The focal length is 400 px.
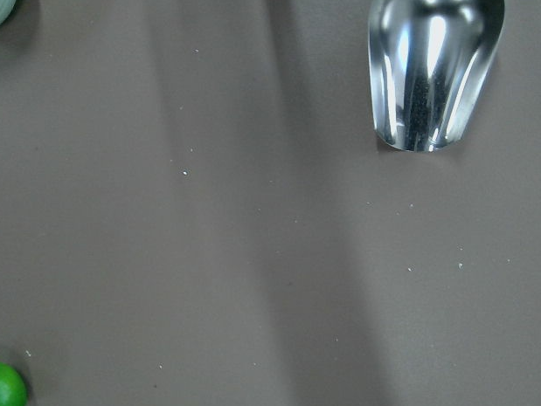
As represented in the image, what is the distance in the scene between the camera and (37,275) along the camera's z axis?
1.456 feet

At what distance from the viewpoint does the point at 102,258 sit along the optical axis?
1.389 ft

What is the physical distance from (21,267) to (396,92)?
43.0cm

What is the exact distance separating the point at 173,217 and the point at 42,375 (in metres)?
0.24

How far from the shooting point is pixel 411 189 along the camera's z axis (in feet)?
1.14

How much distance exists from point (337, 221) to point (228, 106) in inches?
5.90

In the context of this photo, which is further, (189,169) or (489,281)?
(189,169)

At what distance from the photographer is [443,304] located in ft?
1.13

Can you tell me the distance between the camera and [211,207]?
1.288 ft

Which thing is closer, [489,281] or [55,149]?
[489,281]

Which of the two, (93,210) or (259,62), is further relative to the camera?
(93,210)

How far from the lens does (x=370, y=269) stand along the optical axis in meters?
0.36

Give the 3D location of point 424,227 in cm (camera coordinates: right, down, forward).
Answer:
(13.1, 2.1, 34.6)

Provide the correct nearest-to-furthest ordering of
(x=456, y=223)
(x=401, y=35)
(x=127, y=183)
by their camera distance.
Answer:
(x=401, y=35) → (x=456, y=223) → (x=127, y=183)

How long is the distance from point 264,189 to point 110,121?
17.8cm

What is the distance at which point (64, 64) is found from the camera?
427mm

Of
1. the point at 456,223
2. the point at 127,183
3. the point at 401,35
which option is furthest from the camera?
the point at 127,183

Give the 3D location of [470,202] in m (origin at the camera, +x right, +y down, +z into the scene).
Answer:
(0.166, -0.001, 0.337)

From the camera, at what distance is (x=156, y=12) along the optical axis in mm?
400

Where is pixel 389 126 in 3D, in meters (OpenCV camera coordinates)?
(0.098, -0.063, 0.333)

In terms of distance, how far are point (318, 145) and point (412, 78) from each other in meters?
0.10

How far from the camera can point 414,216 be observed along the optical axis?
1.141 ft

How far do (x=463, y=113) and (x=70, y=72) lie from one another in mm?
385
